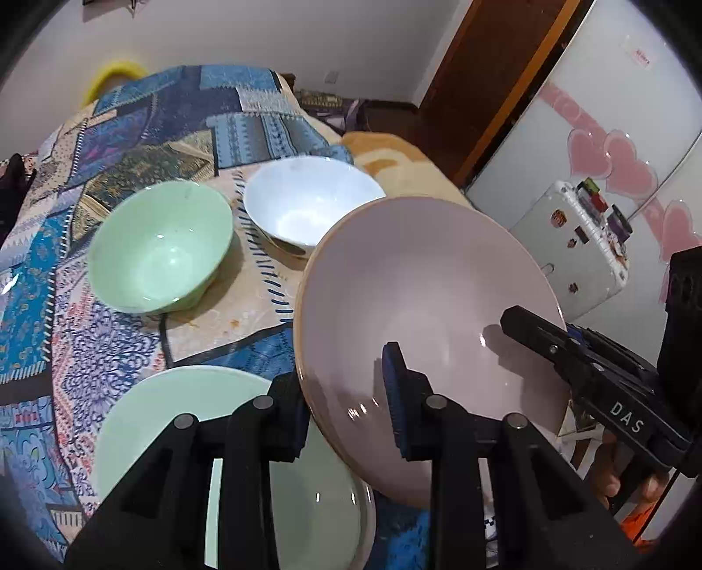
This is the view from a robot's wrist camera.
### How far is the point at (402,301) located from the point at (513,383)?
[A] 2.0 centimetres
[B] 0.9 centimetres
[C] 8.7 centimetres
[D] 4.1 centimetres
[C]

### How far is the point at (180,107) located from the point at (456,380)?
[A] 95.3 centimetres
[B] 26.0 centimetres
[C] 61.8 centimetres
[D] 40.1 centimetres
[C]

### How far is the point at (423,217) located from the point at (491,377)?
[A] 2.3 centimetres
[B] 10.5 centimetres
[C] 5.0 centimetres
[D] 22.3 centimetres
[B]

### I'd like the distance from the camera to the point at (456,380).
[A] 6.6 centimetres
[B] 14.5 centimetres
[B]

### depth check: the point at (180,107) vs the point at (572,254), which is farther
[A] the point at (572,254)
[B] the point at (180,107)
[A]

### So how far away from us is the point at (491,377) in this picture?
[A] 14.4 centimetres
[B] 6.9 centimetres
[A]

### How far away does the point at (513,383) sit from the point where this was shot?
[A] 5.3 centimetres
[B] 8.4 centimetres
[C] 21.4 centimetres
[D] 13.4 centimetres
[D]

